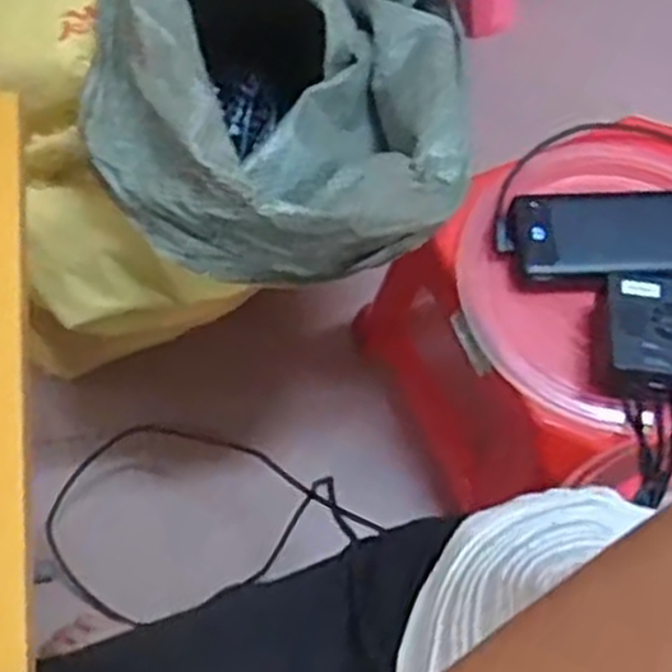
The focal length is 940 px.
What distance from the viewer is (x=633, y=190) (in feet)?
2.522

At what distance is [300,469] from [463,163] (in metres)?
0.446

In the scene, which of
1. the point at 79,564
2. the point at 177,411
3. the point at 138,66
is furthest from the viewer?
the point at 177,411

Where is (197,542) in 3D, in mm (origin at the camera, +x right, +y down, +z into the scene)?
(-137, 204, 927)

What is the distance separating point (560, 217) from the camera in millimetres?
716

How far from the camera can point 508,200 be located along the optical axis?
741 millimetres

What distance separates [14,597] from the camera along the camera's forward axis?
42.1 cm

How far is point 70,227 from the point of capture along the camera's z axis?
2.143ft

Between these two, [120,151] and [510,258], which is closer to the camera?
[120,151]

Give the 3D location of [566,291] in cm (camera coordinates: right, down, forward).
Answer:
(17.6, -3.4, 72.6)

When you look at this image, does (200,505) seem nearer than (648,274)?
No

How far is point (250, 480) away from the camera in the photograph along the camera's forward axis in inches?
37.83

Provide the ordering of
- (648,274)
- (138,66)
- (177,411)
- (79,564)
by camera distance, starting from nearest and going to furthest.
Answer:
(138,66) → (648,274) → (79,564) → (177,411)

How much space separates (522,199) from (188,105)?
304mm

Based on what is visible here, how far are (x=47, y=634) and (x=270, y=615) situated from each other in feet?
1.493

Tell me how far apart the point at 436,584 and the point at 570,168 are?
1.437 ft

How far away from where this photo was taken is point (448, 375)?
3.028 feet

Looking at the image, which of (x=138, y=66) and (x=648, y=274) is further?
(x=648, y=274)

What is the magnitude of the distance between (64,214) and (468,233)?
0.307m

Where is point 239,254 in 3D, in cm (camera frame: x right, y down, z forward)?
(-6.2, -5.2, 59.3)

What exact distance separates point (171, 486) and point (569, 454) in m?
0.412

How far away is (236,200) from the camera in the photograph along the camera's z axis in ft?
1.744

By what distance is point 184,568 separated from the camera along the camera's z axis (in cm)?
91.3
